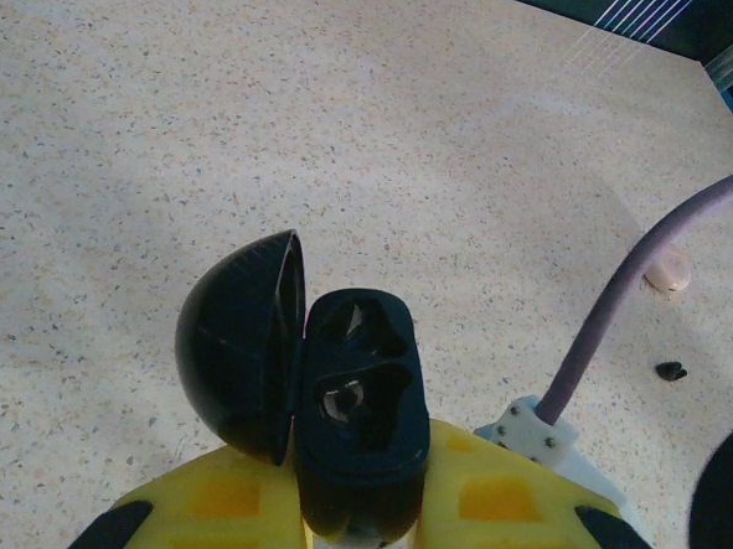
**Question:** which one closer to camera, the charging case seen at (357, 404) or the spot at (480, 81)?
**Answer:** the charging case seen at (357, 404)

